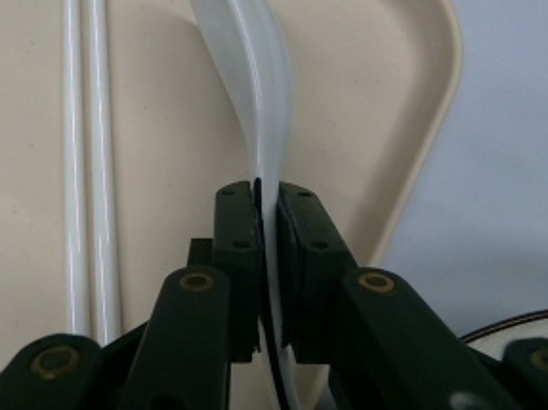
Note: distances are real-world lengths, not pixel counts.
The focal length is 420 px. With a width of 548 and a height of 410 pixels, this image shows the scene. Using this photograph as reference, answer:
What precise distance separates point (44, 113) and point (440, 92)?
12.0 cm

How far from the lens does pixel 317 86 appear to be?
13.3 centimetres

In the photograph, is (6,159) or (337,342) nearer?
(337,342)

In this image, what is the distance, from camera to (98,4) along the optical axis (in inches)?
4.84

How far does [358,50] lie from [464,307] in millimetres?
88

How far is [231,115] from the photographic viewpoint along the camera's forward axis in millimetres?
127

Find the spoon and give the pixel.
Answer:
(252, 60)

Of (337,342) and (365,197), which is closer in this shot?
(337,342)

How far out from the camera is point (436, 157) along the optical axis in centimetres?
14.0

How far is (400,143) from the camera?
133 millimetres

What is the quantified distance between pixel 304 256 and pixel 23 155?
3.65 inches

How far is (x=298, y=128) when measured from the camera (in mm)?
131

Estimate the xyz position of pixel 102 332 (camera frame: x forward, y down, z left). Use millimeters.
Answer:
(116, 37, 50)

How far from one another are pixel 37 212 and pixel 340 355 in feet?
0.311

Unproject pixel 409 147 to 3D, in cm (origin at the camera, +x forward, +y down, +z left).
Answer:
(13.1, -1.7, -4.0)

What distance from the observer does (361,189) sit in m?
0.132

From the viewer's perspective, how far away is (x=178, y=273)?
0.239ft

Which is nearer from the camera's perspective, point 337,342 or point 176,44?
point 337,342

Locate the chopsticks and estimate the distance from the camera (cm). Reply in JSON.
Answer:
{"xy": [75, 164], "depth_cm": 11.8}
